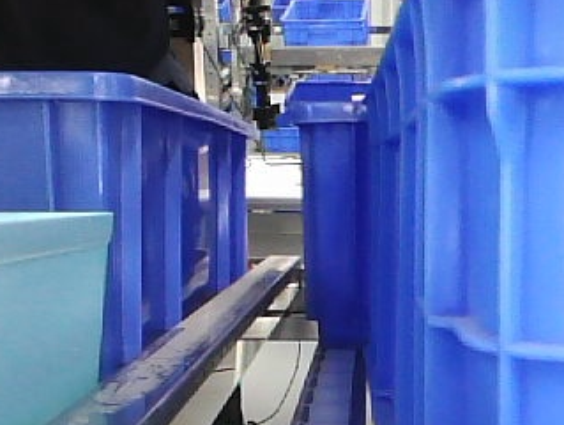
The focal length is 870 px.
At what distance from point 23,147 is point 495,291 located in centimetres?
36.3

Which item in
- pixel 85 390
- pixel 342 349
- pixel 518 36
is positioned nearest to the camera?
pixel 518 36

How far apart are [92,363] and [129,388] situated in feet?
0.090

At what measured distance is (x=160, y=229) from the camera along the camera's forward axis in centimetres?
57.3

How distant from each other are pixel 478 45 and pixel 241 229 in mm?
703

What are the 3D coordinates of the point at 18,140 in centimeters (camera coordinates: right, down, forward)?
(-14.2, -3.8, 49.0)

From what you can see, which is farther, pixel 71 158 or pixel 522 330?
pixel 71 158

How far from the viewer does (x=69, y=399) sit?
0.434 metres

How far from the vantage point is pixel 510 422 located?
0.181 meters

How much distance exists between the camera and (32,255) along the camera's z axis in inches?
15.49

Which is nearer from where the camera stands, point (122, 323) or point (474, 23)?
point (474, 23)

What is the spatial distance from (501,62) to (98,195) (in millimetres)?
347

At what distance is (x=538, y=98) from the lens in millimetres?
177

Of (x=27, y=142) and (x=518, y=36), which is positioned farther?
(x=27, y=142)

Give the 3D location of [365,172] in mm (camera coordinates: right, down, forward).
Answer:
(60, -29, 634)

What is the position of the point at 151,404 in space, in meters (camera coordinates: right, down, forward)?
(-0.063, 0.094, 0.427)

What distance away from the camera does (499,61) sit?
17.6 cm

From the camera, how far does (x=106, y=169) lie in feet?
1.620

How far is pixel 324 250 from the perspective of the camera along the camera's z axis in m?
0.653

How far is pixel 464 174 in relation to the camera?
20.3 cm

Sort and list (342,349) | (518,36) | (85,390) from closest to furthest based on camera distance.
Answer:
1. (518,36)
2. (85,390)
3. (342,349)

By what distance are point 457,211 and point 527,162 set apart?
0.031 m

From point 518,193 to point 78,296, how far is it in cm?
31.3
